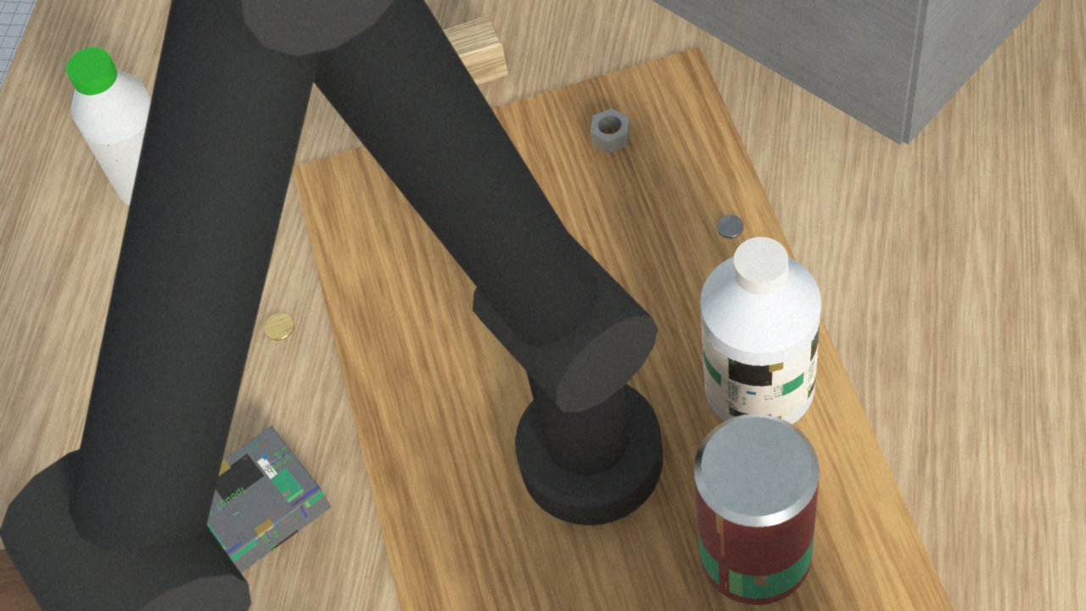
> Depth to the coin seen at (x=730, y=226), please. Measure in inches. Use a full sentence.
Looking through the camera, the coin seen at (x=730, y=226) is about 41.6 in away.
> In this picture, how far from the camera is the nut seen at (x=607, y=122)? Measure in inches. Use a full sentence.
The estimated depth of the nut seen at (x=607, y=122) from the camera is 43.7 in.
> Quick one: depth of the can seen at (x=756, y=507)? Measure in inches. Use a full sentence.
The distance between the lens and the can seen at (x=756, y=507) is 32.3 in.
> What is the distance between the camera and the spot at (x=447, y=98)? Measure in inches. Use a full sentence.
The camera's distance to the spot at (x=447, y=98) comes out to 23.8 in.
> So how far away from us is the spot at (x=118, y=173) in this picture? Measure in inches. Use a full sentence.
The spot at (x=118, y=173) lies at roughly 43.0 in from the camera.
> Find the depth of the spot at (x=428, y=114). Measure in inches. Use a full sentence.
Along the camera's viewing axis, the spot at (x=428, y=114) is 23.6 in out.
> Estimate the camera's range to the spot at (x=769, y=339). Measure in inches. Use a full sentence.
The depth of the spot at (x=769, y=339) is 35.0 in.
